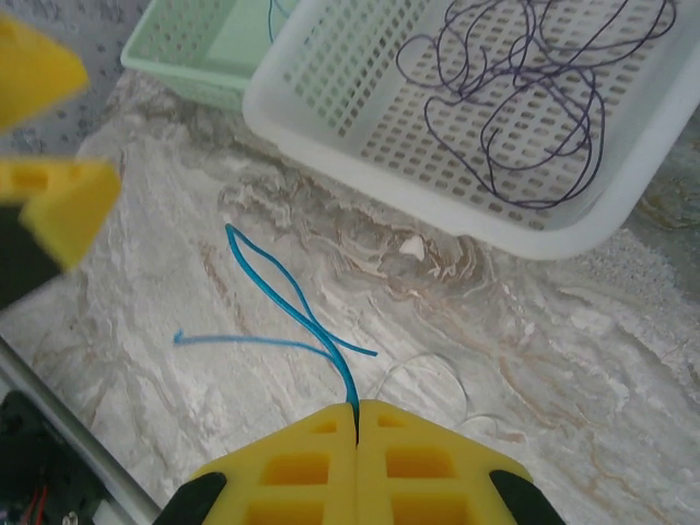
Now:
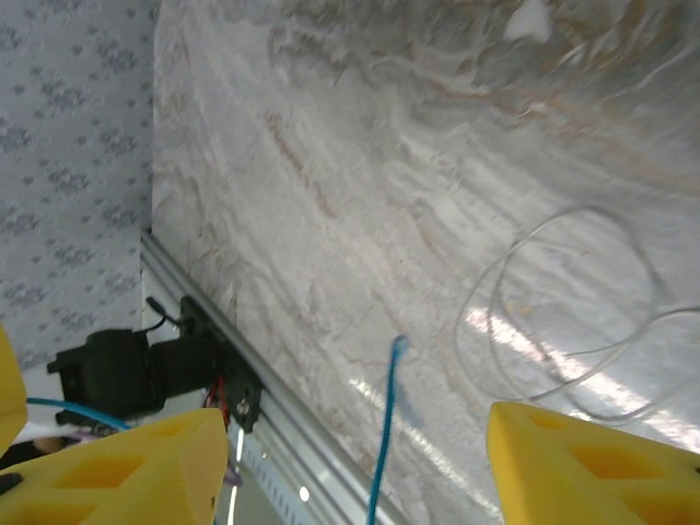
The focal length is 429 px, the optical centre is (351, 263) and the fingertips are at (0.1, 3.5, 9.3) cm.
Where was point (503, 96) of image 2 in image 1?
[395, 282]
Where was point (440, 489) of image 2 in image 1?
out of view
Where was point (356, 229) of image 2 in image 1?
[268, 346]
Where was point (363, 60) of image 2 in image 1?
[302, 233]
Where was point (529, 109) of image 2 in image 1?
[409, 293]
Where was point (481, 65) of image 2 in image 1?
[383, 260]
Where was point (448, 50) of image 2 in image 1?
[364, 246]
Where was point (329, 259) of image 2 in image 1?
[235, 368]
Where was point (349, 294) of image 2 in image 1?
[248, 398]
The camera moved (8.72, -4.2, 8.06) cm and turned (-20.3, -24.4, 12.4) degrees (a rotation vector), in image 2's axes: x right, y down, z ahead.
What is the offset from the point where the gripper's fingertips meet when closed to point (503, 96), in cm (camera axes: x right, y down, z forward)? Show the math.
Same point in image 1: (395, 282)
Lens distortion: small
Without the rotation = (395, 282) rotated by (20.3, 24.4, -12.4) degrees = (596, 79)
Disparity in x = 596 - 503 = 93 px
Pixels from centre = 596 - 351 = 245 px
Depth = (focal length * move right - pixels from centre * move ahead) / disparity = (429 * 8.72 - 245 * 8.06) / 93 = (3740.88 - 1974.7) / 93 = 1766.18 / 93 = 19.0 cm
Right of the camera = (x - centre x) * depth / focal length = (503 - 351) * 19.0 / 429 = 6.7 cm
Down from the camera = (y - centre y) * depth / focal length = (96 - 263) * 19.0 / 429 = -7.4 cm
From the fingertips = (right, down, depth) - fingertips = (6.7, -7.4, 19.0) - (0.1, 3.5, 9.3) = (6.6, -10.9, 9.7) cm
Is that point where the fingertips would close? no
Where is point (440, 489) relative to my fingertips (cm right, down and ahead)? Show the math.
Same point in image 1: out of view, so can't triangulate
Estimated depth ≈ 25.2 cm
Right of the camera ≈ 5.3 cm
Down from the camera ≈ 13.5 cm
From the fingertips = (right, down, depth) - fingertips = (5.3, 13.5, 25.2) - (0.1, 3.5, 9.3) = (5.2, 10.0, 15.9) cm
Is that point where the fingertips would close? no
